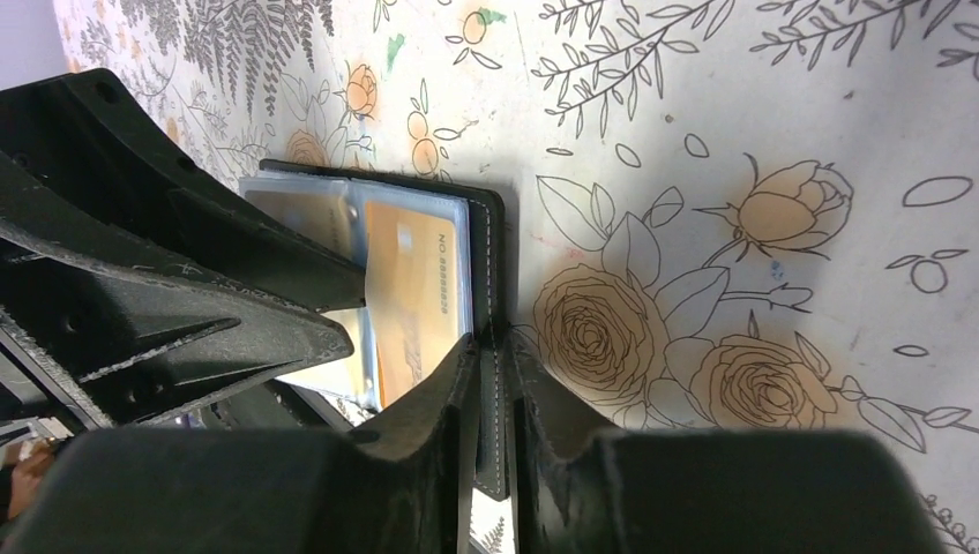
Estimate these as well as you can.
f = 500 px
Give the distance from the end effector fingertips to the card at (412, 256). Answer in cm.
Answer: The gap is 4.0 cm.
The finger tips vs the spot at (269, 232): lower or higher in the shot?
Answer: The finger tips are lower in the shot.
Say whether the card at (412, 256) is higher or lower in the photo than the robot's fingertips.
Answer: In the photo, the card at (412, 256) appears higher than the robot's fingertips.
